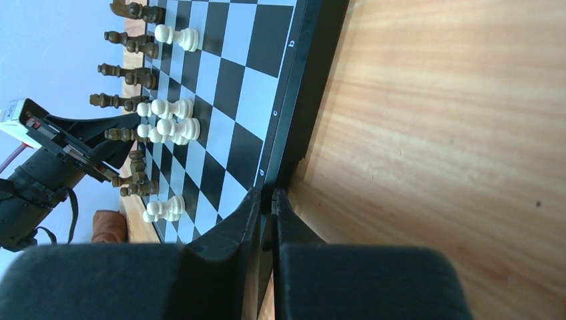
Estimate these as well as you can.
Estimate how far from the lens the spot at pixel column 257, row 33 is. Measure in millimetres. Approximately 151 millimeters.
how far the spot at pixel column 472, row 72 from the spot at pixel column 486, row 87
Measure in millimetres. Approximately 6 millimeters.
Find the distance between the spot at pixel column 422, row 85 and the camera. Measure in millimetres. Approximately 98 millimeters.
